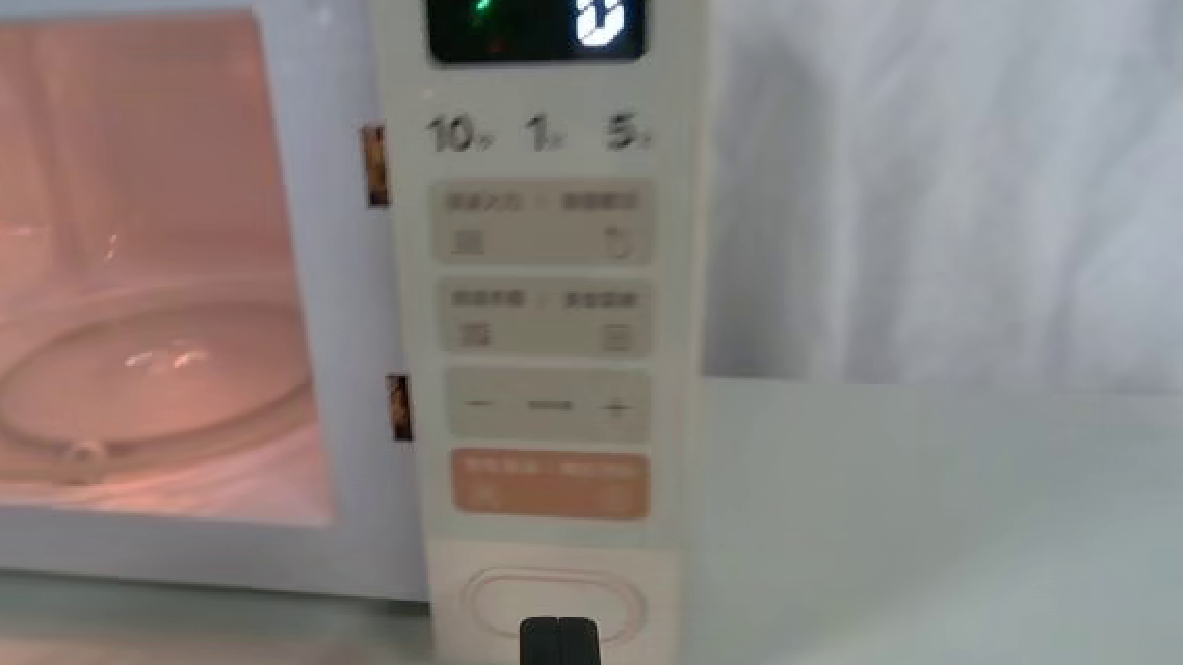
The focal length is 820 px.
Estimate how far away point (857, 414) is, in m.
0.45
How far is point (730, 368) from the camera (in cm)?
59.7
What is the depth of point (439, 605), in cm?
27.1
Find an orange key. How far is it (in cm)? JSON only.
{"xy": [554, 483], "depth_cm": 24.4}
